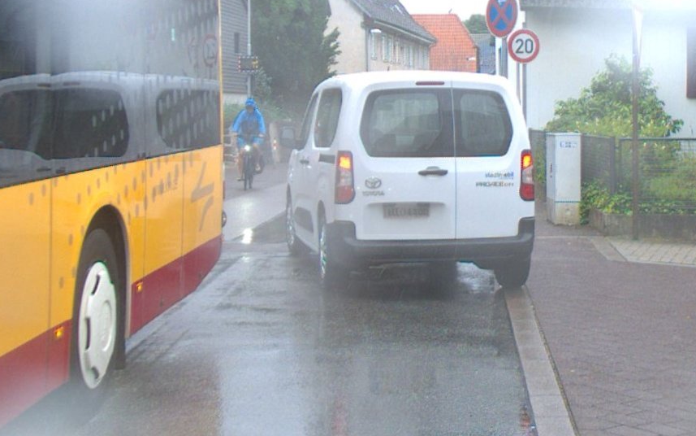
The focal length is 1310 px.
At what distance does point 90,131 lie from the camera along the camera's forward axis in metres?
6.36

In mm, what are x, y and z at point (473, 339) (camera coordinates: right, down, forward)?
(1011, 935, 10647)

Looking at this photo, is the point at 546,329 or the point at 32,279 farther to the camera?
the point at 546,329

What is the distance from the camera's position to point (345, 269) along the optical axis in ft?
34.9

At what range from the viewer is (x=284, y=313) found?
396 inches

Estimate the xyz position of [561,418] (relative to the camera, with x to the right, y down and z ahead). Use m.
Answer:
(1.70, 1.52, 10.46)

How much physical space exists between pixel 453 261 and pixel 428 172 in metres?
0.71

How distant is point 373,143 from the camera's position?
34.6 ft

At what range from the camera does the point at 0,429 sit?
523 cm

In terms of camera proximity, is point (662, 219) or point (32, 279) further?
point (662, 219)

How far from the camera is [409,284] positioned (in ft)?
34.5

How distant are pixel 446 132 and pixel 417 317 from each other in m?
1.42

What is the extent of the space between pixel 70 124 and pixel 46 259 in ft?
2.31

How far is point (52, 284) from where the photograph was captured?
19.1 ft

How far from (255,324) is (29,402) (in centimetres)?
487

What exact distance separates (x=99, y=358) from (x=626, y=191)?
9.61 metres

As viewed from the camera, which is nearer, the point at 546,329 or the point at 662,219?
the point at 546,329

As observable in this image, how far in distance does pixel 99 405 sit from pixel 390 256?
4199 millimetres

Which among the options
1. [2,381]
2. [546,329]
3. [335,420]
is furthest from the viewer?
[335,420]

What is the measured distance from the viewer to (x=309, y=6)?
50338 millimetres

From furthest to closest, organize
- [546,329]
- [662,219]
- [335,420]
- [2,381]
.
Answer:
[662,219] > [335,420] > [546,329] > [2,381]

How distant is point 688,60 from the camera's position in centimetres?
2402

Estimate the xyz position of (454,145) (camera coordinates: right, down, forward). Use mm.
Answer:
(859, -559, 10570)
